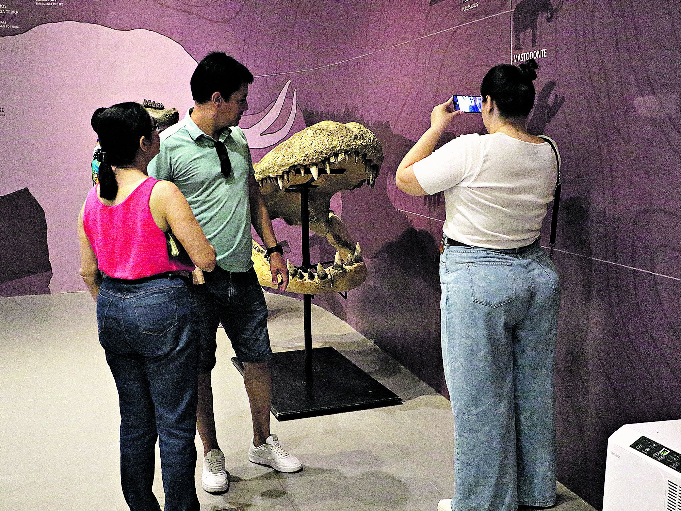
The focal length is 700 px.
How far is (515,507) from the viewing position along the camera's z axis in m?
2.43

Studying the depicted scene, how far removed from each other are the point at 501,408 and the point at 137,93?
5059 mm

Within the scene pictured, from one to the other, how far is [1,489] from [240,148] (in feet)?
5.55

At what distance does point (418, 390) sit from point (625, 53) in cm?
219

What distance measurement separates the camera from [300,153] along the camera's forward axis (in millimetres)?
3324

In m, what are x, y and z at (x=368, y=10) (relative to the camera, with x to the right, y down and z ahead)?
(0.18, -1.60, 4.58)

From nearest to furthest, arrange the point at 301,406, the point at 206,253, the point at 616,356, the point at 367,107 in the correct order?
the point at 206,253, the point at 616,356, the point at 301,406, the point at 367,107

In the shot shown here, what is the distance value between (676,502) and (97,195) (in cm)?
173

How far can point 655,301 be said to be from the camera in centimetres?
222

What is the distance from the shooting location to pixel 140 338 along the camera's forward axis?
200 cm

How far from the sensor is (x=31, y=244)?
630cm

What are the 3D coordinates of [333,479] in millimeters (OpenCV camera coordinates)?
(-29, 922, 2899)

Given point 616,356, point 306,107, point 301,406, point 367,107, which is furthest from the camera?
point 306,107

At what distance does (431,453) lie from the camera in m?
3.12

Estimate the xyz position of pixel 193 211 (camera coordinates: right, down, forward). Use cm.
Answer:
(-54, -16, 261)

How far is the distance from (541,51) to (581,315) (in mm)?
1026

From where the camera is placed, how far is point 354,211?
199 inches

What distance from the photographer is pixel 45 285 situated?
637 cm

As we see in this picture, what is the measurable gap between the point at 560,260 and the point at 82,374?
292 cm

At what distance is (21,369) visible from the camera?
14.3 ft

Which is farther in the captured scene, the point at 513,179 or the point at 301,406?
the point at 301,406

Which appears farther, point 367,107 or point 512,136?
point 367,107
